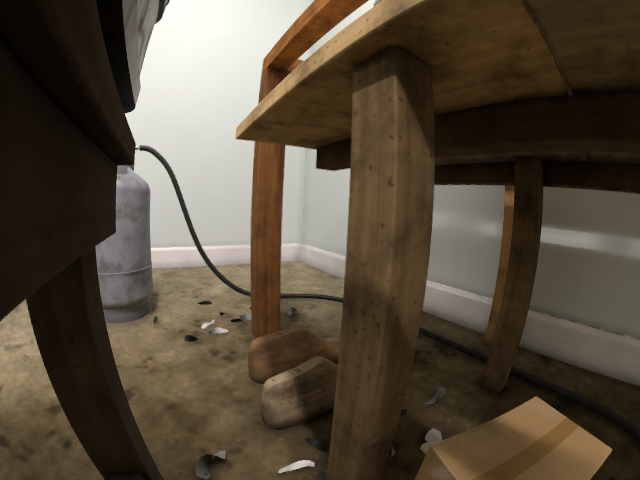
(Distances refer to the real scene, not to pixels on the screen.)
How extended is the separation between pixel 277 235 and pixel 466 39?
0.518 metres

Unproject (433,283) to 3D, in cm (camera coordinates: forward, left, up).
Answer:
(78.7, -35.5, -13.6)

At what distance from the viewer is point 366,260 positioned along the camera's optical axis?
171 mm

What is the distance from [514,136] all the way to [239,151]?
1.334m

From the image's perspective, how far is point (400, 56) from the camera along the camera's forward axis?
14.0cm

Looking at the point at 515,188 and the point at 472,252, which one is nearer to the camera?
the point at 515,188

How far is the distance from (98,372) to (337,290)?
3.103ft

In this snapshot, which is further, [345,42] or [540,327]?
[540,327]

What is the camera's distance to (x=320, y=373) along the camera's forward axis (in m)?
0.362

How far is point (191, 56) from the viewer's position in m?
1.087

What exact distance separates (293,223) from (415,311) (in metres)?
1.384

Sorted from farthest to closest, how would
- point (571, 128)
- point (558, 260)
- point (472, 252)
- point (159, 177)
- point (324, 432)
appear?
point (159, 177)
point (472, 252)
point (558, 260)
point (324, 432)
point (571, 128)

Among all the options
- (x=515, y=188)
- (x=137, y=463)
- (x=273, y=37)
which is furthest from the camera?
(x=273, y=37)

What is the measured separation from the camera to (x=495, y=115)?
0.630 ft

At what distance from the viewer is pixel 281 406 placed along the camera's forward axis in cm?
31.5

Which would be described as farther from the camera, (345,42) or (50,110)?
(345,42)

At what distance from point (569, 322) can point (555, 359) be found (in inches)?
3.82

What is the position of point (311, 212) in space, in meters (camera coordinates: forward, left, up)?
(1.463, 0.046, 0.149)

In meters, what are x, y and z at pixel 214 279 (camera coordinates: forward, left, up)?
(1.065, 0.442, -0.165)

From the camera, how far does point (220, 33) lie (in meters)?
1.133

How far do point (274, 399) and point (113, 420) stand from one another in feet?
0.797

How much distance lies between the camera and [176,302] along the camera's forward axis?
0.767 meters

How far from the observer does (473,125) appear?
21.4 cm
